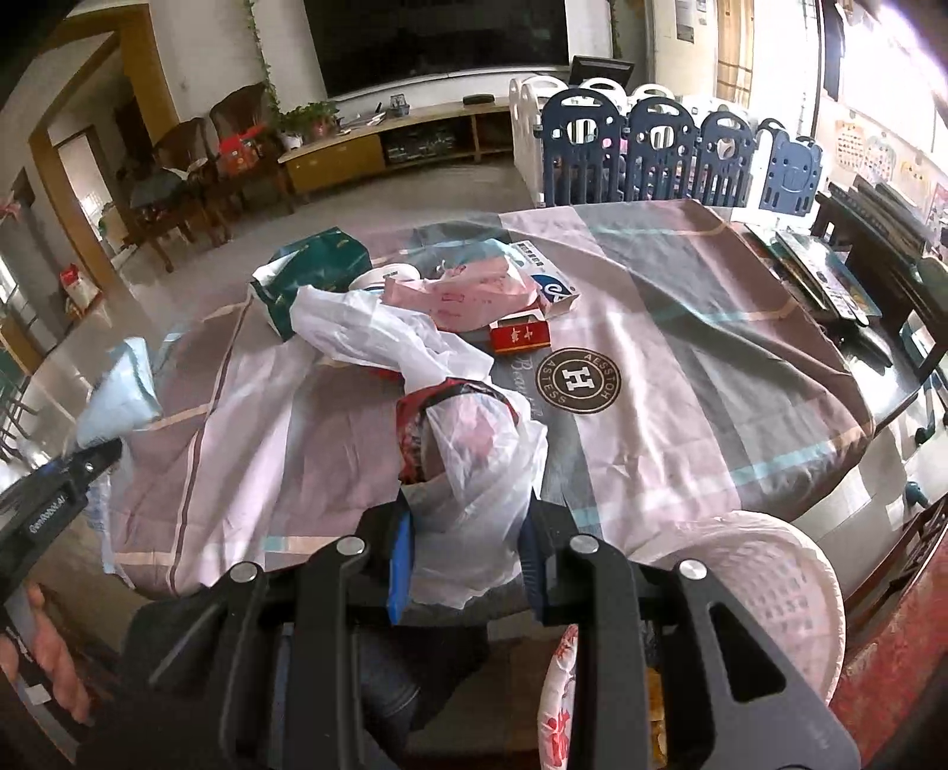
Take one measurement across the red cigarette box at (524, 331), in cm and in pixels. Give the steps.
Physical size ≈ 6.0 cm
Edges: (490, 340), (548, 326)
Size in pixels = √((548 - 490)² + (340 - 326)²) = 60 px
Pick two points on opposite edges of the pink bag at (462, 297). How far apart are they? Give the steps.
Physical size ≈ 6.2 cm
Edges: (456, 266), (469, 331)
Size in pixels = √((469 - 456)² + (331 - 266)²) = 66 px
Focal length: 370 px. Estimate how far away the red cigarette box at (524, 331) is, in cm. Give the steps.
Distance from the camera = focal length × physical size / size in pixels = 370 × 6.0 / 60 = 37.0 cm
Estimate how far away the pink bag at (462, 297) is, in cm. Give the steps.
Distance from the camera = focal length × physical size / size in pixels = 370 × 6.2 / 66 = 34.8 cm
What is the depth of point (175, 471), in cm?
32.4
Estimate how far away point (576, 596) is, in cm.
6.5
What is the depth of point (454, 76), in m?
1.820
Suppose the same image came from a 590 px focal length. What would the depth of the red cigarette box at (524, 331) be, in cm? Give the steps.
Distance from the camera = focal length × physical size / size in pixels = 590 × 6.0 / 60 = 59.0 cm
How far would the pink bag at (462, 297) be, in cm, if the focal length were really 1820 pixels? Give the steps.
Distance from the camera = focal length × physical size / size in pixels = 1820 × 6.2 / 66 = 171.0 cm
